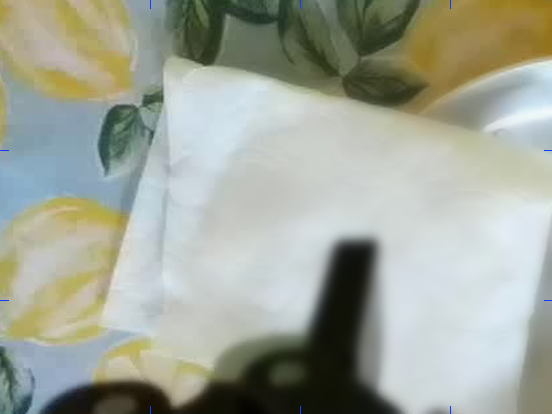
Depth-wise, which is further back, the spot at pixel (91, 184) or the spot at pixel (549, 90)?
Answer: the spot at pixel (91, 184)
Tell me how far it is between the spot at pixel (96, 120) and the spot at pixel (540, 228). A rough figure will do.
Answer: 8 inches
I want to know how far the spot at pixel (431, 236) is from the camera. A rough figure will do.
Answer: 15 inches
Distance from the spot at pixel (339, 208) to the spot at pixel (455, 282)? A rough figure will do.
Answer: 2 inches
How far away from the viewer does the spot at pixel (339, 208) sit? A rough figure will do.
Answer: 16 inches
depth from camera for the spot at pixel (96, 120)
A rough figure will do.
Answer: 17 inches
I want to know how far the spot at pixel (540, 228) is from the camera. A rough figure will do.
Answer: 15 inches
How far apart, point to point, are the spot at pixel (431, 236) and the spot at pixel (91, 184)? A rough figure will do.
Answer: 6 inches
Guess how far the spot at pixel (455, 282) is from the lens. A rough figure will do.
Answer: 15 inches
